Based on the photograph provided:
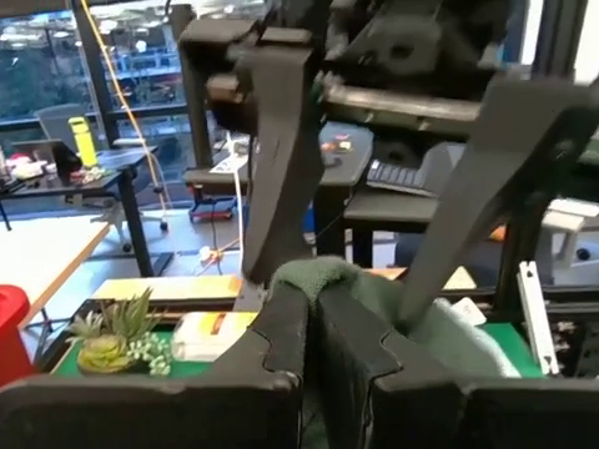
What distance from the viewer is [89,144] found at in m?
1.980

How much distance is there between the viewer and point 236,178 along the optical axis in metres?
0.976

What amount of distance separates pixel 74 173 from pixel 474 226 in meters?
2.199

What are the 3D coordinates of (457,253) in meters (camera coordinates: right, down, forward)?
(0.046, 0.009, 0.122)

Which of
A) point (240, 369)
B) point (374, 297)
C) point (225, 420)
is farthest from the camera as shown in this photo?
point (374, 297)

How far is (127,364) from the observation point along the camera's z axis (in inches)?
20.86

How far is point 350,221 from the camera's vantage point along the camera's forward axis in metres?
0.957

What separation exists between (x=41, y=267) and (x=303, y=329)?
995 mm

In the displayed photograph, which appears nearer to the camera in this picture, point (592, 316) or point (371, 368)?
point (371, 368)

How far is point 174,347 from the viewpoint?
23.54 inches

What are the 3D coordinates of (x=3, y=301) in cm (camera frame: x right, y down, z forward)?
(-31.4, 8.1, 40.1)

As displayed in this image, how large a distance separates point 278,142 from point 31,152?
2.320m

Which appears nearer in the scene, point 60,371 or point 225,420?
point 225,420

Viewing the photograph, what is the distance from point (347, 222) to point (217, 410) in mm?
936

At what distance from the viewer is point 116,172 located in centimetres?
196.8

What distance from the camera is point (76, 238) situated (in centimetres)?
100.8

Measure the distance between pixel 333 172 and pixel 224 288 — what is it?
380mm

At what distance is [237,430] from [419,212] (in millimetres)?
925

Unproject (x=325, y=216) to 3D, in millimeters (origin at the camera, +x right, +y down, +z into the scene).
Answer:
(60, -19, 988)

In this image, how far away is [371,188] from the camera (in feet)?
3.385

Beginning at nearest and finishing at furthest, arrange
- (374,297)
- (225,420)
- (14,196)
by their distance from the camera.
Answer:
1. (225,420)
2. (374,297)
3. (14,196)

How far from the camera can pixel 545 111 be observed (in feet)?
0.408
